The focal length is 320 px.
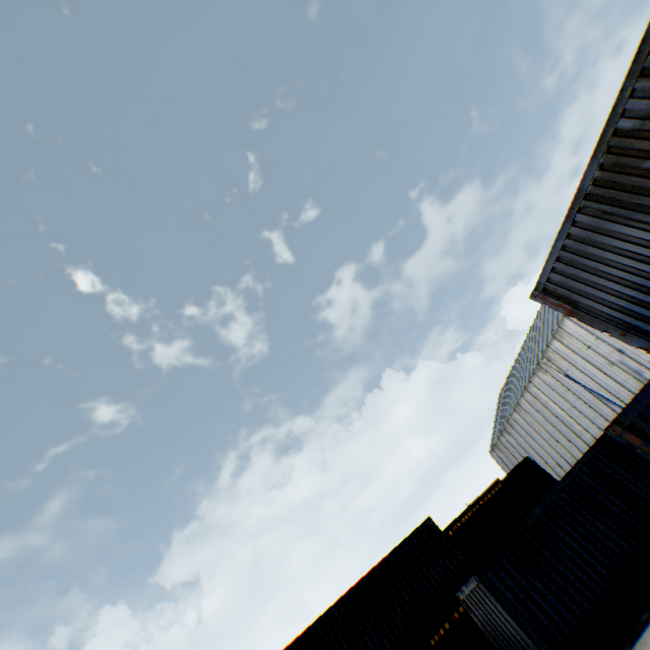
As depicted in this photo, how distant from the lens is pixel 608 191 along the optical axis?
6586 millimetres

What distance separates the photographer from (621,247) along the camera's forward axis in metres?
6.78

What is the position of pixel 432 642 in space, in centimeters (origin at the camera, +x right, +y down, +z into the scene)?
(431, 1277, 1308)

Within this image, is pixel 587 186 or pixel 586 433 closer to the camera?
pixel 587 186

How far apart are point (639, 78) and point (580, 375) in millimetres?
35554

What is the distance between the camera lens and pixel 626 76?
18.9 ft

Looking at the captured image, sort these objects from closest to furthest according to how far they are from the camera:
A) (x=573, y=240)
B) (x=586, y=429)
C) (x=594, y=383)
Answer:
(x=573, y=240), (x=594, y=383), (x=586, y=429)

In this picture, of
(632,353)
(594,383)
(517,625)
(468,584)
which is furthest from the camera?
(594,383)

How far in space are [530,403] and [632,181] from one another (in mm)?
41187

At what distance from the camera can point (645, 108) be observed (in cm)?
572

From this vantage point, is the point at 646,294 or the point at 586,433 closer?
the point at 646,294

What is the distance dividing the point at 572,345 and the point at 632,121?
33964 mm

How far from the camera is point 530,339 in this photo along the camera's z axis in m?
45.8

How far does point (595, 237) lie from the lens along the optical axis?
7074mm

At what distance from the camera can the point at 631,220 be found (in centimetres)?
649

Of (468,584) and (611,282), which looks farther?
(468,584)

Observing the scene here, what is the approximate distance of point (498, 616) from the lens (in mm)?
9289

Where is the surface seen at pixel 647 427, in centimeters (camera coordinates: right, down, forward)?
(536, 170, 541)

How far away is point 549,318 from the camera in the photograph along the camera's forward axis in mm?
38312

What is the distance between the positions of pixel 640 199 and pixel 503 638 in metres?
12.1

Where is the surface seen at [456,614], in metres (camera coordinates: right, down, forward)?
(5.53, 12.19, 13.66)

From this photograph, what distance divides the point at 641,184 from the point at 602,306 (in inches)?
104

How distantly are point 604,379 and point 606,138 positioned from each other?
3363 cm
